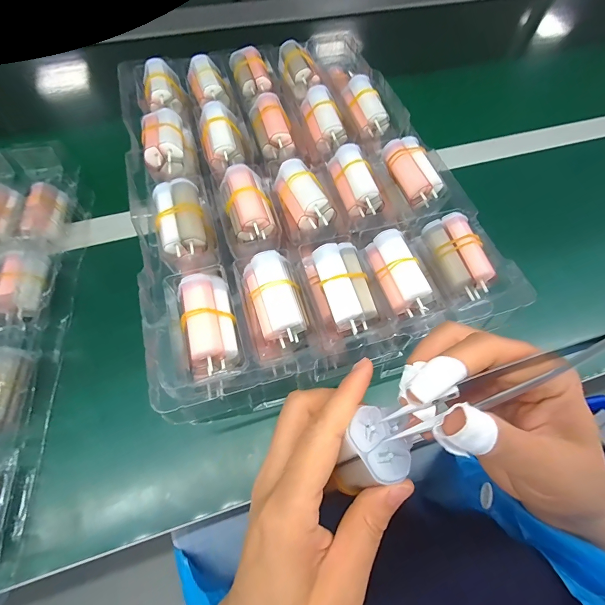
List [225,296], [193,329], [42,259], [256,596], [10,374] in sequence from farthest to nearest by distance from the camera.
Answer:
[42,259] → [10,374] → [225,296] → [193,329] → [256,596]

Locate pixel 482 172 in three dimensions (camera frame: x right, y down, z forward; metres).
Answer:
(0.459, -0.332, 0.846)

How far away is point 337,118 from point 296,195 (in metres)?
0.109

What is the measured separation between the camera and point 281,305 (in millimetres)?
237

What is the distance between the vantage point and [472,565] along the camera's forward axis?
0.603ft

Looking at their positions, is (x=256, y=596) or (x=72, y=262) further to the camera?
(x=72, y=262)

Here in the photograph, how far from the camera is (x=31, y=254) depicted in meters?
0.324

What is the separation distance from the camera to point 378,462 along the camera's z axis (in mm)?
153

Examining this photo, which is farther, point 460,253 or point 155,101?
point 155,101

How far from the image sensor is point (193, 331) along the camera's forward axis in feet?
0.725

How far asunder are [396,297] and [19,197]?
1.372 feet

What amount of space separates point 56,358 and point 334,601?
303 millimetres

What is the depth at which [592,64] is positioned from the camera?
3.099 ft

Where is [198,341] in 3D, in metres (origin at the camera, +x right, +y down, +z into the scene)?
(-0.069, 0.026, 0.219)

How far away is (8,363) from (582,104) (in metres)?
1.472

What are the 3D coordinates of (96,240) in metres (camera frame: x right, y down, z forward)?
(-0.233, -0.070, 0.375)

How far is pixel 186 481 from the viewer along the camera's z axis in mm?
272

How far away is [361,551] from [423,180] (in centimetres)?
27.1

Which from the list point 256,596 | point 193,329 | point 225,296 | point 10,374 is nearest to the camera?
point 256,596

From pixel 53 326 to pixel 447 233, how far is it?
0.369 meters

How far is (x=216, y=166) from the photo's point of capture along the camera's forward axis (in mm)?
317

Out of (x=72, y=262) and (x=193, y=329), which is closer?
(x=193, y=329)

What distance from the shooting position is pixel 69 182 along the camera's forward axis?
1.208 feet
